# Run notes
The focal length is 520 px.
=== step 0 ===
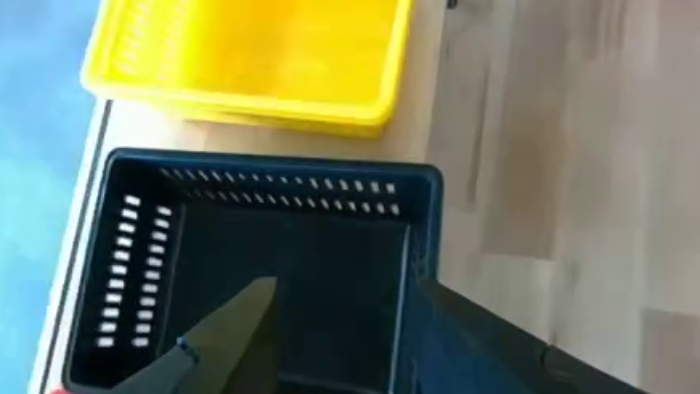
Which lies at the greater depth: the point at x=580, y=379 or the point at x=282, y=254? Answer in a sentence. That would be the point at x=282, y=254.
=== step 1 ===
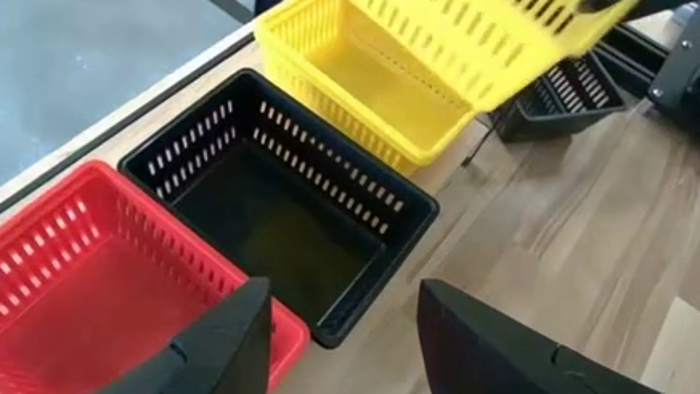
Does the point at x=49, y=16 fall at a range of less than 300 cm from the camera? Yes
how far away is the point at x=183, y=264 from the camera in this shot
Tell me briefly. 30.8 cm or so.
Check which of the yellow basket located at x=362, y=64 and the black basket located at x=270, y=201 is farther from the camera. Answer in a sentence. The yellow basket is the more distant one.
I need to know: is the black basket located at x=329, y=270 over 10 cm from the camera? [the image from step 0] Yes
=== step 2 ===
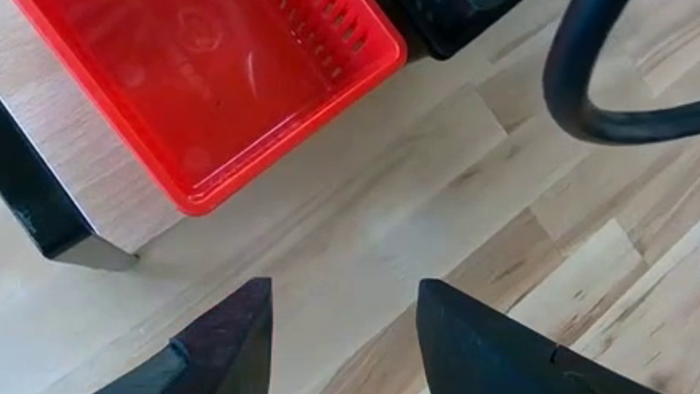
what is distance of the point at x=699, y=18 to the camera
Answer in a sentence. The point at x=699, y=18 sits about 42.5 cm away.
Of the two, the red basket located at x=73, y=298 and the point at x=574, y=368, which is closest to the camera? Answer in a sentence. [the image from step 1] The point at x=574, y=368 is the nearer one.
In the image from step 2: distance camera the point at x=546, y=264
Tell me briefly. Somewhere near 35.2 cm.
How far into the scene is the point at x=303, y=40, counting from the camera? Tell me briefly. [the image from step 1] Maybe 44.4 cm.
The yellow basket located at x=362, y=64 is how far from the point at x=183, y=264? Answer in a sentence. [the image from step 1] I'd say 26.6 cm.
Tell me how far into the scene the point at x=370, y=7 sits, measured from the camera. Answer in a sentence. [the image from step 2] The depth is 21.8 cm.
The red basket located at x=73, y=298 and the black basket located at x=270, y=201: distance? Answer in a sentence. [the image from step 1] It's about 15.4 cm.
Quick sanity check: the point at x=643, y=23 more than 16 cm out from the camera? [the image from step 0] Yes
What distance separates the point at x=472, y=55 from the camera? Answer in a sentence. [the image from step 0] It's about 33.2 cm away.
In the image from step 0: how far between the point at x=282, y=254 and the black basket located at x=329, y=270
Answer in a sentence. I get 3.0 cm.
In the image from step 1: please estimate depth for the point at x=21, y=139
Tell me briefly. 134.6 cm or so.
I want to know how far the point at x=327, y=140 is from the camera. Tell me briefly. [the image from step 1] Approximately 36.1 cm.
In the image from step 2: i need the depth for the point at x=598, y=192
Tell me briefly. 37.2 cm from the camera.
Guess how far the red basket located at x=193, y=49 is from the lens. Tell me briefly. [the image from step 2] Approximately 26.7 cm.
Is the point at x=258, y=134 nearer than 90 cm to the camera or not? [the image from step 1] Yes
